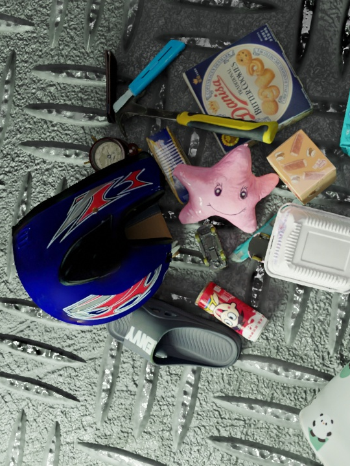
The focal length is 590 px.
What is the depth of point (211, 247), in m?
1.12
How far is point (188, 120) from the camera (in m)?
1.07
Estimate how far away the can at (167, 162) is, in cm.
113.5
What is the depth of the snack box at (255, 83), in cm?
111.0
